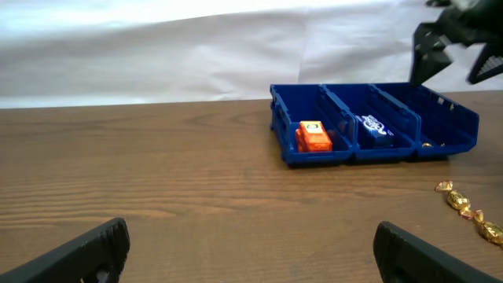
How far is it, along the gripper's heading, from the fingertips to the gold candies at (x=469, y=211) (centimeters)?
19.3
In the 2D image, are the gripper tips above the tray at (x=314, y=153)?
no
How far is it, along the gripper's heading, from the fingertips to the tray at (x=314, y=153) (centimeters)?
26.3
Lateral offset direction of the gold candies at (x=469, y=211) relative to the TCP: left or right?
right
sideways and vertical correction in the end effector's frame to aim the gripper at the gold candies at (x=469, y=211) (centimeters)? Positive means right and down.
27.0, 14.5
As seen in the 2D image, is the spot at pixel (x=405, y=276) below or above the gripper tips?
below
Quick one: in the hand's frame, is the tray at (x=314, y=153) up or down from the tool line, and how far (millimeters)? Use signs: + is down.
108
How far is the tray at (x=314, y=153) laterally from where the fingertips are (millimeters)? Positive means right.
84
